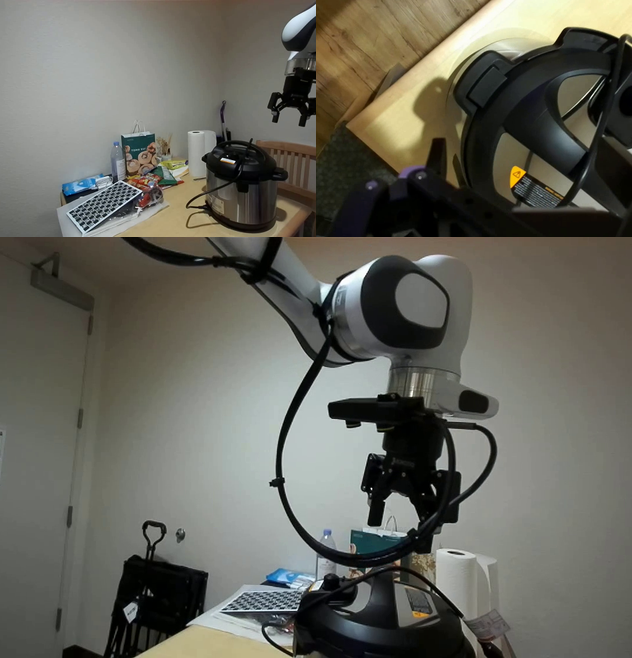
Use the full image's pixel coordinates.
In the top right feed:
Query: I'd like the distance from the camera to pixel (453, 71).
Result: 21in
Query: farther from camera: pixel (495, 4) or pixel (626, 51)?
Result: Pixel (495, 4)
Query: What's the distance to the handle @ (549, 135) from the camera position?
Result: 11in
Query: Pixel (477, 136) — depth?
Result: 12in
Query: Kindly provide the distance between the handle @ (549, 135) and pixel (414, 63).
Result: 40in
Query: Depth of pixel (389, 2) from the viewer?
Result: 44in
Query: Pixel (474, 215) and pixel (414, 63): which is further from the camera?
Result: Pixel (414, 63)
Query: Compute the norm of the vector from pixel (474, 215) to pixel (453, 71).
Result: 18in
